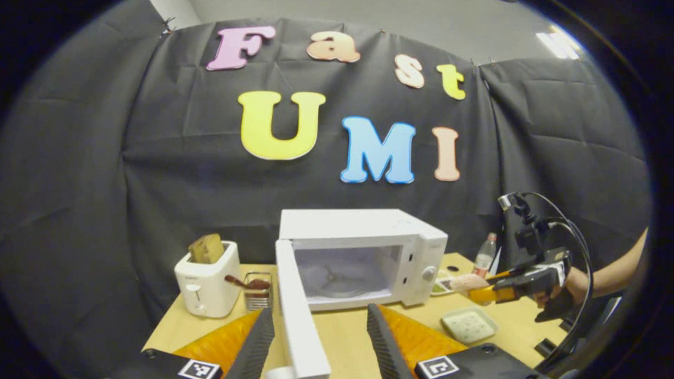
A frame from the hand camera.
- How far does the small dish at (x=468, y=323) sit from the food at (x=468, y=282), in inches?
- 10.5 in
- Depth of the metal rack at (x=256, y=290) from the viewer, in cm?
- 48.4 cm
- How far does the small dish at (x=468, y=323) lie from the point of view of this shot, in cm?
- 44.4 cm
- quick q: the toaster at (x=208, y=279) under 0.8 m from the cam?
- Yes
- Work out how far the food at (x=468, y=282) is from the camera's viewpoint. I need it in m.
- 0.350 m
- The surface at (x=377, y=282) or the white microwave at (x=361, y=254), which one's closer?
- The surface at (x=377, y=282)
